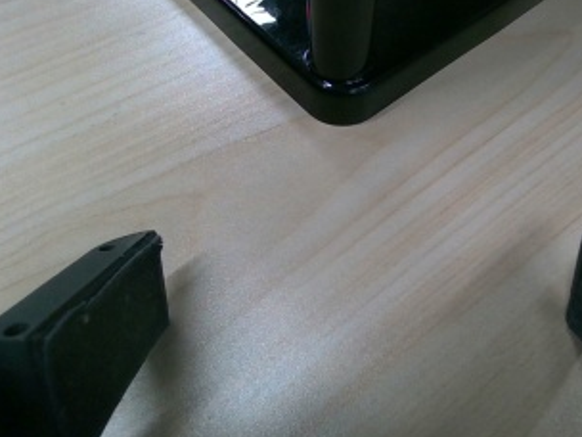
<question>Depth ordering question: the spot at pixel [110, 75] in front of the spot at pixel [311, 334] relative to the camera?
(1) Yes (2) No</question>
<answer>2</answer>
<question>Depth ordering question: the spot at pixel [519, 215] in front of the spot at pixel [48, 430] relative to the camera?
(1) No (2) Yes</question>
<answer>1</answer>
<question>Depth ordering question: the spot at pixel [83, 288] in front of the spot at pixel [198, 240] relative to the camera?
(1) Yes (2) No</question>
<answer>1</answer>
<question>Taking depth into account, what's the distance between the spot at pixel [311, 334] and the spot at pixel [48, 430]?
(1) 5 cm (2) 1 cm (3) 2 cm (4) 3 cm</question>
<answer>1</answer>
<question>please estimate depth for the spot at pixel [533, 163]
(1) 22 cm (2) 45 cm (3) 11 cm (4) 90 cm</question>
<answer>3</answer>
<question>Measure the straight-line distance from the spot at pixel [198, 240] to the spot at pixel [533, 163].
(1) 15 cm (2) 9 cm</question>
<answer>2</answer>
